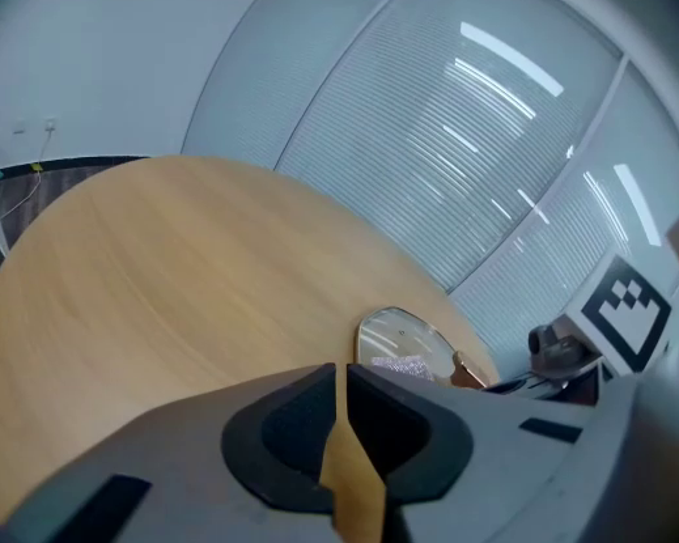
deeper of the lid seen at (406, 342) and the point at (407, 160)	point at (407, 160)
distance from camera to the point at (246, 312) (centimetres)	17.9
the point at (407, 160) / the lid seen at (406, 342) distance (centimetres)	71.0
line length the point at (238, 134) to the point at (408, 296) (centimetres)	127.7
the point at (238, 134) z distance from camera (centimetres)	96.4
nearer item, the point at (408, 296) vs the point at (454, 132)	point at (408, 296)
